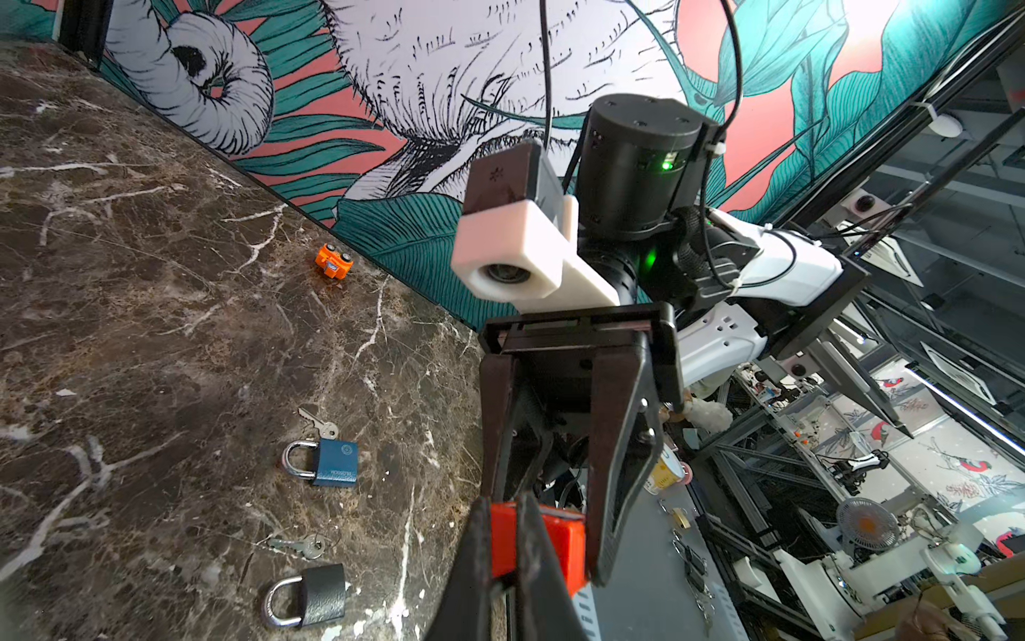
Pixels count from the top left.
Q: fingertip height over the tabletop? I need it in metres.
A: The tips are 0.242 m up.
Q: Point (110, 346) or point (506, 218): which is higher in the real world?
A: Point (506, 218) is higher.
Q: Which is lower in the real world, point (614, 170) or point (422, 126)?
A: Point (422, 126) is lower.
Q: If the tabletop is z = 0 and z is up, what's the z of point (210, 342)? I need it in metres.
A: Its height is 0.000 m.
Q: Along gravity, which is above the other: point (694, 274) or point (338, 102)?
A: Point (694, 274) is higher.
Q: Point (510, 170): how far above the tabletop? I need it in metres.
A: It's 0.296 m up.
